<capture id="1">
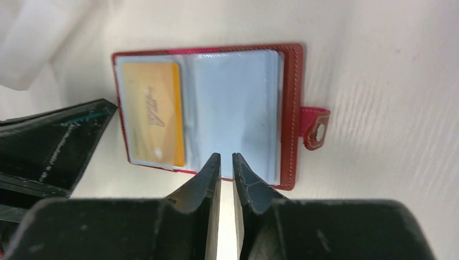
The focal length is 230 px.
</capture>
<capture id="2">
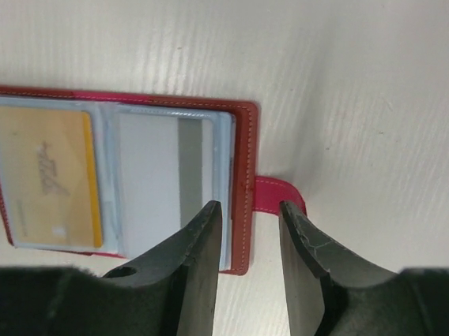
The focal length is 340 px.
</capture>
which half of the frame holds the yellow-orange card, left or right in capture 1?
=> left
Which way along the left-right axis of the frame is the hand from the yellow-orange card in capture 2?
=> right
